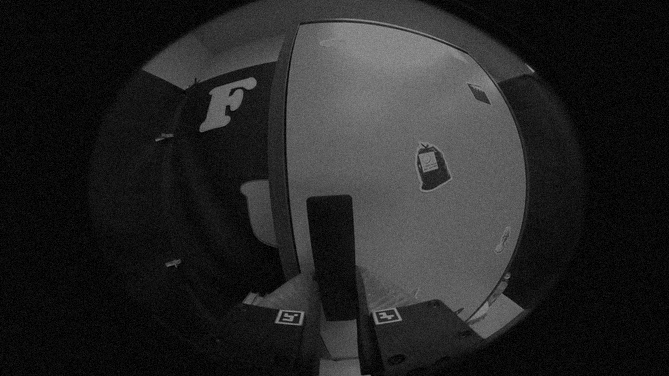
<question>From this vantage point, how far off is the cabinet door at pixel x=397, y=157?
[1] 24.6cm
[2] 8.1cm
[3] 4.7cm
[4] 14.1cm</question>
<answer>[4]</answer>
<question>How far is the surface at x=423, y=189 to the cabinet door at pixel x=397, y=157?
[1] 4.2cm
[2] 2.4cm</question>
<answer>[1]</answer>
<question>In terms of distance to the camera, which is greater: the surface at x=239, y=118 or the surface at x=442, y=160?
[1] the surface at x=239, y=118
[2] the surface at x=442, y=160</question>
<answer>[1]</answer>
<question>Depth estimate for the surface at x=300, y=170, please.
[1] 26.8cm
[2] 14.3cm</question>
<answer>[2]</answer>
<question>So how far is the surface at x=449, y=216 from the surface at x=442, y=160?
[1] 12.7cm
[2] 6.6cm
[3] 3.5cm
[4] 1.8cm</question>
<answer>[2]</answer>
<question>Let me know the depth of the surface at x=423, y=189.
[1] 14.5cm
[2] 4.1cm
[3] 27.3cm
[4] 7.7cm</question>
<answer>[1]</answer>
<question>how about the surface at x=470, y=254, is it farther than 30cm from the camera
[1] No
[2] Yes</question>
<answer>[1]</answer>
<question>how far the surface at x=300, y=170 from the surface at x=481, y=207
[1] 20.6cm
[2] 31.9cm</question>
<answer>[1]</answer>
